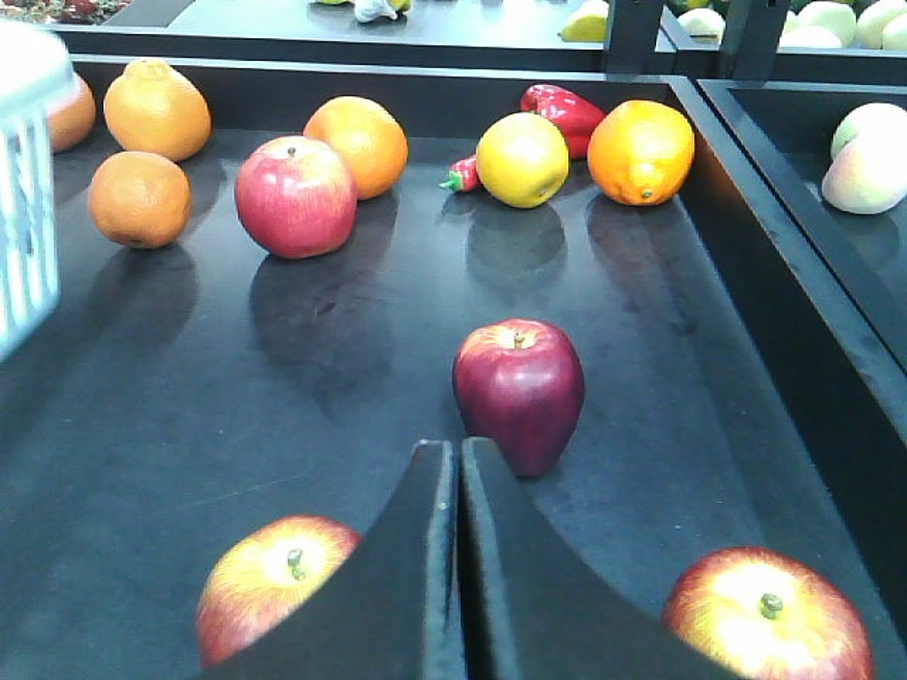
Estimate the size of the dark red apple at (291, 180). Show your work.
Physical span ≈ 9.7 cm
Endpoints: (281, 138), (310, 255)
Span in pixels = √((310 - 281)² + (255 - 138)²) = 121 px
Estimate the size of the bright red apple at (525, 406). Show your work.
Physical span ≈ 8.7 cm
Endpoints: (500, 322), (545, 471)
Span in pixels = √((545 - 500)² + (471 - 322)²) = 156 px
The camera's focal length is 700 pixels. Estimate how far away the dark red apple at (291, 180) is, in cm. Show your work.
Distance from the camera = focal length · physical span / span in pixels = 700 · 9.7 / 121 = 56.1 cm
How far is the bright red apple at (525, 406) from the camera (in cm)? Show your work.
Distance from the camera = focal length · physical span / span in pixels = 700 · 8.7 / 156 = 39.0 cm
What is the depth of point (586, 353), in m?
0.48
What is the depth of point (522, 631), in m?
0.07
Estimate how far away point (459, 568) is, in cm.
11.1
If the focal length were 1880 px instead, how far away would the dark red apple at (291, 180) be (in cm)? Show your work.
Distance from the camera = focal length · physical span / span in pixels = 1880 · 9.7 / 121 = 150.7 cm
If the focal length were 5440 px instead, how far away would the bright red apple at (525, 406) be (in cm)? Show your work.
Distance from the camera = focal length · physical span / span in pixels = 5440 · 8.7 / 156 = 303.4 cm
